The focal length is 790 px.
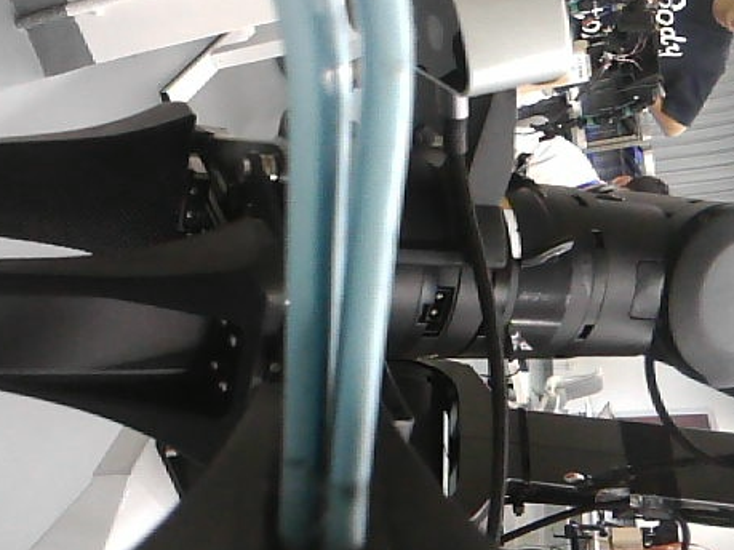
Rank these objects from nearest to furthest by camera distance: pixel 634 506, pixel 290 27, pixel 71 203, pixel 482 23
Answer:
pixel 290 27
pixel 482 23
pixel 71 203
pixel 634 506

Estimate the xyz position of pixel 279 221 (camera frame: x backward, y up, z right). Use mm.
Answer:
(-210, 14, -24)

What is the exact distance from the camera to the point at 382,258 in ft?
0.275

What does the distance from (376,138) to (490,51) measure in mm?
128

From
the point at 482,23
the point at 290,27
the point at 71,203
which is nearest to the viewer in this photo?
the point at 290,27

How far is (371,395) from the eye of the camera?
8.4 centimetres

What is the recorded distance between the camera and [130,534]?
0.400 m

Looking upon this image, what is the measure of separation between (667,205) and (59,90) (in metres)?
1.360

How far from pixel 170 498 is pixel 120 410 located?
26.8cm

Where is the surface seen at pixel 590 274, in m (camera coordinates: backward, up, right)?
(-0.252, 0.000, 0.070)

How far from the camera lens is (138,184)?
0.232 metres

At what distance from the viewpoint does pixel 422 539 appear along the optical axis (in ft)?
0.260

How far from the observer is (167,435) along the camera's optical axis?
0.183 metres

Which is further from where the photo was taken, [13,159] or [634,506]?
[634,506]

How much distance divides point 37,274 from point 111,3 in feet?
4.177

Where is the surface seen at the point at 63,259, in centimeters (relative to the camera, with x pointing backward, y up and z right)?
(-16.8, 0.3, -6.6)

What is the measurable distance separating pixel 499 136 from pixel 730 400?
28.1 cm

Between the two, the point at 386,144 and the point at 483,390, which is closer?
the point at 386,144

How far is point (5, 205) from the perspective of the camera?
222 mm

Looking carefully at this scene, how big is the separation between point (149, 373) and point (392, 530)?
11.2 centimetres

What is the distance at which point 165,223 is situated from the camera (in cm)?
23.7

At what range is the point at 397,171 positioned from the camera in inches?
3.17

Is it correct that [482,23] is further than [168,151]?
No
